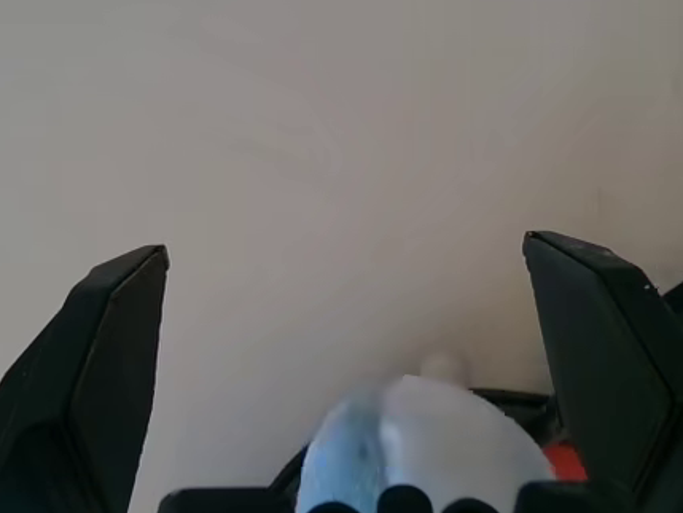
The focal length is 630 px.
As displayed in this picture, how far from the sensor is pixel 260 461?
22.6 cm

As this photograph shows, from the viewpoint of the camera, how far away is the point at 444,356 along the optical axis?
244 millimetres

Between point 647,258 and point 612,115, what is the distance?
82 mm

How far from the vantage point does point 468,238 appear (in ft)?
0.90

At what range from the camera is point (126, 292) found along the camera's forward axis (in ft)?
0.33

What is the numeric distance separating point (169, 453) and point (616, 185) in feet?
0.71

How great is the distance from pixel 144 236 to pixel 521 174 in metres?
0.18

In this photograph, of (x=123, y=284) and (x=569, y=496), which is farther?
(x=123, y=284)

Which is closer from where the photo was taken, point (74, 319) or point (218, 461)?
point (74, 319)

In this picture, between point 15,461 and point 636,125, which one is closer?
point 15,461

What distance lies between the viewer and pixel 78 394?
82 millimetres

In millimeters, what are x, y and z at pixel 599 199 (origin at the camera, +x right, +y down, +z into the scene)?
(111, -24, 277)

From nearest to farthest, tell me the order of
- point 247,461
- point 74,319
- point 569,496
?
point 569,496, point 74,319, point 247,461

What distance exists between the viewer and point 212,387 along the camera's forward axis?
24.4 cm

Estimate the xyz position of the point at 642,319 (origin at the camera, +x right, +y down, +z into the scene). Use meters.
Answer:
(0.042, 0.009, 0.091)

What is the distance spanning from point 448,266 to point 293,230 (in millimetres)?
71

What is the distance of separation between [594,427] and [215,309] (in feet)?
0.62

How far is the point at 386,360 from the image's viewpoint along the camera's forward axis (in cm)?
24.5

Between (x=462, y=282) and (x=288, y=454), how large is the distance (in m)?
0.10

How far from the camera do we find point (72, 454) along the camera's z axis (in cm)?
8.1

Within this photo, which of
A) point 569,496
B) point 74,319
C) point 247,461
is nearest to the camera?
point 569,496

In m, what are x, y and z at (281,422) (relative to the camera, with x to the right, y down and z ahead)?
(-0.023, 0.062, 0.234)

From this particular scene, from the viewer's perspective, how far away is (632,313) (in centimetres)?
9.2
